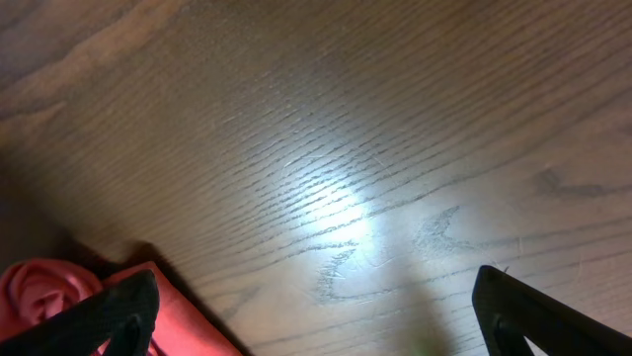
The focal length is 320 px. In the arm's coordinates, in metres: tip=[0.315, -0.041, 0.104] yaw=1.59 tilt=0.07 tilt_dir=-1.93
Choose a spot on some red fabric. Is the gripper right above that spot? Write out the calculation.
Red fabric: at (44, 285)
Going straight down, the gripper lands at: (326, 158)
Gap right in the picture: about -0.201 m
Gap up in the picture: about -0.094 m
Picture right, in the arm's axes = (cos(yaw), sin(yaw)) = (cos(1.59), sin(1.59)) = (-0.019, 1.000)
Picture up, in the arm's axes = (-sin(yaw), cos(yaw)) = (-1.000, -0.019)
Move = gap right * picture right + gap up * picture up = -0.201 * (-0.019, 1.000) + (-0.094) * (-1.000, -0.019) = (0.098, -0.199) m
Target = tip + move = (0.315, -0.041) + (0.098, -0.199) = (0.413, -0.240) m
Length of the move = sqrt(0.098^2 + (-0.199)^2) = 0.222 m
Lined up (within 0.02 m)? 0.222 >= 0.02, so no
